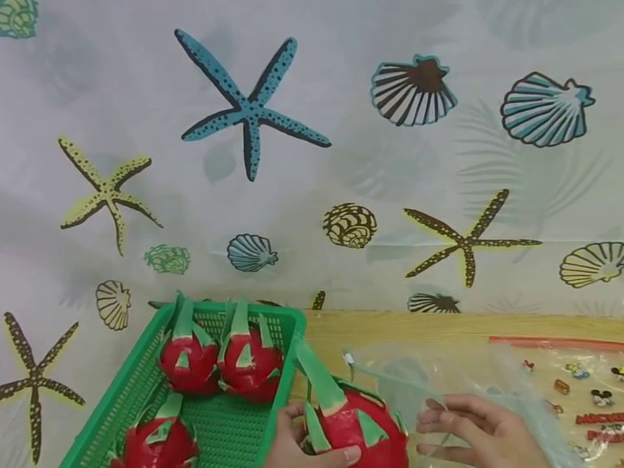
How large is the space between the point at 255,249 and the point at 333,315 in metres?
0.218

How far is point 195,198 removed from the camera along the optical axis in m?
0.666

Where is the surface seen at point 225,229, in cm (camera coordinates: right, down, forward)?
(-14.3, -0.7, 70.6)

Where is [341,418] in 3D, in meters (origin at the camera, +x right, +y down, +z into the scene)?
(0.030, 0.212, 0.438)

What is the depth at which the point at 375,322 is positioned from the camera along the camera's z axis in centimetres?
78.4

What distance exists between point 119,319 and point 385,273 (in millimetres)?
469

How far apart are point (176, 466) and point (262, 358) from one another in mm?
189

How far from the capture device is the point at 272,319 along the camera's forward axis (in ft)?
2.187

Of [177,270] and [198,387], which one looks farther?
[177,270]

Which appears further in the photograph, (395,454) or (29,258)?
(29,258)

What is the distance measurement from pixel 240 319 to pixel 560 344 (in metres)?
0.508

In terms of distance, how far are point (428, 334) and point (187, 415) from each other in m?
0.426

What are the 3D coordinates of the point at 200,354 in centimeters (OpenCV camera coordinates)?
(-17.5, 20.9, 66.1)

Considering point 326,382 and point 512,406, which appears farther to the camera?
point 512,406

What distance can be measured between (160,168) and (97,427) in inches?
16.29

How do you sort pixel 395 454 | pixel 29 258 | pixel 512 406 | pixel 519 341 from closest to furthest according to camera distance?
pixel 395 454
pixel 29 258
pixel 512 406
pixel 519 341

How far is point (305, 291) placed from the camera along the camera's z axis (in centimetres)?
78.8

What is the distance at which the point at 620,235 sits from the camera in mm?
609

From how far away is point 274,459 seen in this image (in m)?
0.430

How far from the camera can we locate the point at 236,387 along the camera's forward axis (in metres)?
0.622

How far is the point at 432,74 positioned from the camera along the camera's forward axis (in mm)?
490

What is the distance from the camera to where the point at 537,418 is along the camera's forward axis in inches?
23.26

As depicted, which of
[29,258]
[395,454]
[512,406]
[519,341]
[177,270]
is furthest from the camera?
[177,270]
